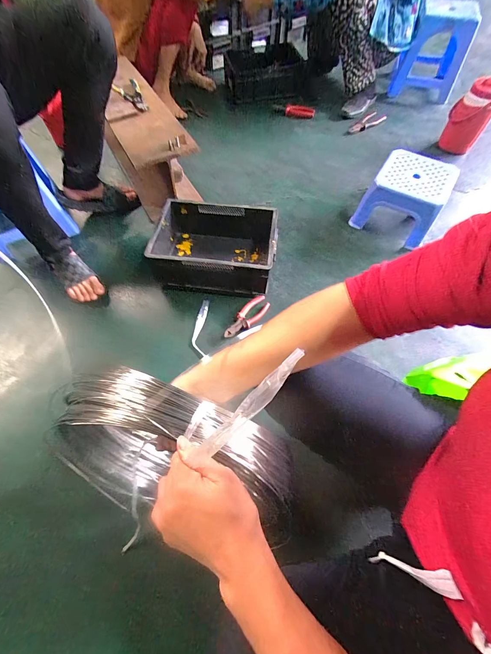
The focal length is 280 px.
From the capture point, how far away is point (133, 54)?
133.5 cm

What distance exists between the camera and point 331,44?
115.9 centimetres

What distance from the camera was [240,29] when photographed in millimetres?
1439

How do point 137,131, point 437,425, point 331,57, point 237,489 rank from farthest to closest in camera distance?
point 331,57
point 137,131
point 437,425
point 237,489

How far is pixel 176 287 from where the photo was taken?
2.703 ft

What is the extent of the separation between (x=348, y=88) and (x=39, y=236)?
4.472ft

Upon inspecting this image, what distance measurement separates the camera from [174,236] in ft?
2.986

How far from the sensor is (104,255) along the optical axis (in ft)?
3.272

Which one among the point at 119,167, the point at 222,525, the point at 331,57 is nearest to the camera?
the point at 222,525

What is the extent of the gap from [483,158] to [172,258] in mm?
1401

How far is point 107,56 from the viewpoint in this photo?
0.806m

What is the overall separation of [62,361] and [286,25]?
156.5 centimetres

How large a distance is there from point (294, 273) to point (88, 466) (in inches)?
28.65

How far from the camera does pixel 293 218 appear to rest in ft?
3.314

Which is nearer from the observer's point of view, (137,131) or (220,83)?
(137,131)

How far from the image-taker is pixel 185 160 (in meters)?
1.001

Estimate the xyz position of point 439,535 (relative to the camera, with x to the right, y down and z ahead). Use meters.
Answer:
(0.214, 0.233, 0.305)

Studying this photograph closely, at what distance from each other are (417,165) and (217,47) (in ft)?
3.838

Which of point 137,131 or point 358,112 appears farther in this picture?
point 358,112

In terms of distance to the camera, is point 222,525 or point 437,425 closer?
point 222,525

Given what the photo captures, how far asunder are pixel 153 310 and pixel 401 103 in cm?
151.3

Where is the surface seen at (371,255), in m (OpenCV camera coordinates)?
(0.402, -0.225, 0.946)

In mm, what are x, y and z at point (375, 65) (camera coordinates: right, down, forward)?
(540, -1087, 1295)
